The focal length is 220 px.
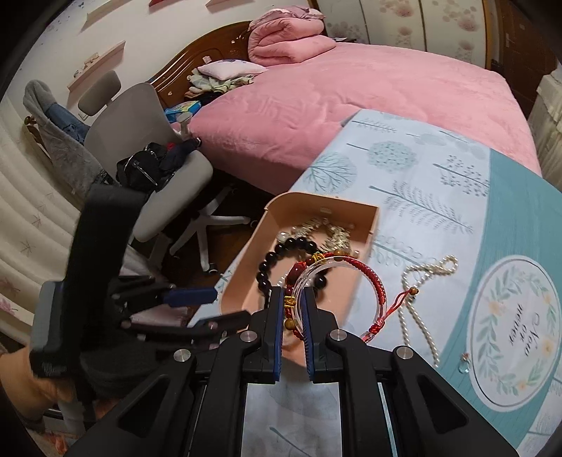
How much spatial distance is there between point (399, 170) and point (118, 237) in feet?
1.137

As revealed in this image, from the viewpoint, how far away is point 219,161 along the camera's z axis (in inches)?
38.05

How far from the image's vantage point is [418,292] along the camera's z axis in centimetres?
20.3

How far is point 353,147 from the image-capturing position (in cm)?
34.5

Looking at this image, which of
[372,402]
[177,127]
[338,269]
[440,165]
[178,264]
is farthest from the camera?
[178,264]

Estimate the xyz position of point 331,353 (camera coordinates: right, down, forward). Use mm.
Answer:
(16, 42, 73)

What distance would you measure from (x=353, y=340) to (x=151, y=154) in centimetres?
113.0

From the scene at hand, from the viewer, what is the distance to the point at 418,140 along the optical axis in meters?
0.313

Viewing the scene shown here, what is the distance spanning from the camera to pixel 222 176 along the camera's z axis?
130.7 cm

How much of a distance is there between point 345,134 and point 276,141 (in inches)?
14.65

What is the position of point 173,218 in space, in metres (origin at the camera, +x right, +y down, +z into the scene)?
(-0.490, -0.099, 0.804)

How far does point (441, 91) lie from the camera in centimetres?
58.6

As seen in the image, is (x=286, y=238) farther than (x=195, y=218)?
No

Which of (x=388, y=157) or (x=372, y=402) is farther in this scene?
(x=388, y=157)

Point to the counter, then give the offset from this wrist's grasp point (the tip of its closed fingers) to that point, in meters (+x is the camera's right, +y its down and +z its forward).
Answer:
(439, 197), offset (0.211, -0.100, 0.121)

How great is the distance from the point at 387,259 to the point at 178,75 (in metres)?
1.793

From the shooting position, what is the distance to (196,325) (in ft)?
0.445

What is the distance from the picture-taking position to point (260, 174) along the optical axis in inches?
32.42

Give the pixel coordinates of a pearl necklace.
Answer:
(414, 314)
